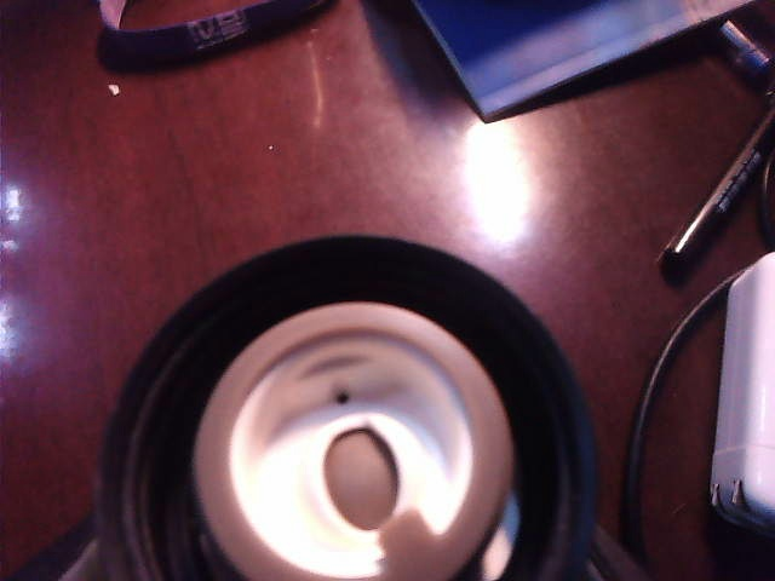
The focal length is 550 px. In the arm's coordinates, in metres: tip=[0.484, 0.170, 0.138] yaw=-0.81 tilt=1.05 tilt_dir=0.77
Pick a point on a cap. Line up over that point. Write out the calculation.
Cap: at (350, 437)
Going straight down, the gripper lands at: (343, 502)
Error right in the picture ≈ 0.003 m
Error up in the picture ≈ 0.005 m
Picture right, in the arm's axes = (cos(yaw), sin(yaw)) = (cos(-0.81), sin(-0.81)) = (0.689, -0.724)
Picture up, in the arm's axes = (-sin(yaw), cos(yaw)) = (0.724, 0.689)
Move = error right · picture right + error up · picture up = 0.003 · (0.689, -0.724) + 0.005 · (0.724, 0.689) = (0.006, 0.001) m
New position = tip + move = (0.484, 0.170) + (0.006, 0.001) = (0.490, 0.171) m
Length of the move = √(0.006² + 0.001²) = 0.006 m
Lined up to begin with (within 0.02 m)? 0.006 < 0.02, so yes
